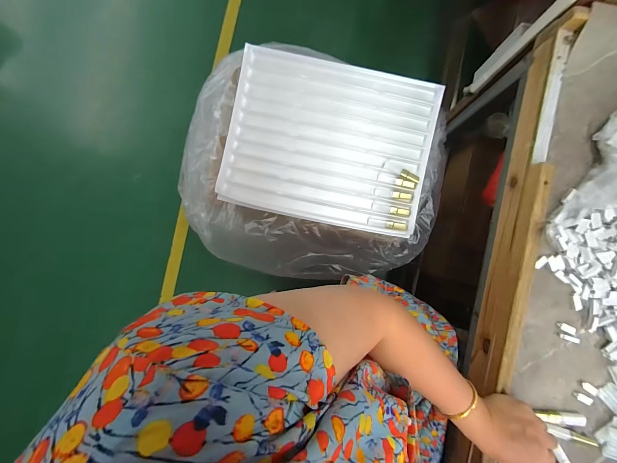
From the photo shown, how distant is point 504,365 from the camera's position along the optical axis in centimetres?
39.9

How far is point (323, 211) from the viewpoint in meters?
0.60

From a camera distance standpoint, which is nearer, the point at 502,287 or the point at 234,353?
the point at 234,353

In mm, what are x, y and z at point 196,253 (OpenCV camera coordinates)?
(-418, 83, 1106)

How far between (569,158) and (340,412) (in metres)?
0.49

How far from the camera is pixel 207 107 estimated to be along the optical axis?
2.141ft

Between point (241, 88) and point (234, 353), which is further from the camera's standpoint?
point (241, 88)

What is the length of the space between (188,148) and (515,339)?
2.405 feet

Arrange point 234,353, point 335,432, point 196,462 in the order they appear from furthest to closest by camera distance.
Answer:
point 335,432 → point 234,353 → point 196,462

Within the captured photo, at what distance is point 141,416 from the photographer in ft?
0.37

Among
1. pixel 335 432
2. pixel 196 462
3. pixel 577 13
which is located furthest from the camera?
pixel 577 13

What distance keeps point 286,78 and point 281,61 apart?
35 millimetres

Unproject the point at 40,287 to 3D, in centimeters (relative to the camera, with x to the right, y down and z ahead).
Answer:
(-127.7, 26.6, 142.4)

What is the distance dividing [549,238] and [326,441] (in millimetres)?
437

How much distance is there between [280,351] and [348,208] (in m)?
0.46

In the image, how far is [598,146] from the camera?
41.0 centimetres

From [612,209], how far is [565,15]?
0.960 ft

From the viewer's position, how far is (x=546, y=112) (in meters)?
0.43

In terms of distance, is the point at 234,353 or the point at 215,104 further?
the point at 215,104

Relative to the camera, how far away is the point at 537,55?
46.4cm

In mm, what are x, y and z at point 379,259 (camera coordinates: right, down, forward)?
(155, 59, 628)

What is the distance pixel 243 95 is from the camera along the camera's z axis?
0.60 m

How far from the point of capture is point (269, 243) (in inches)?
25.16
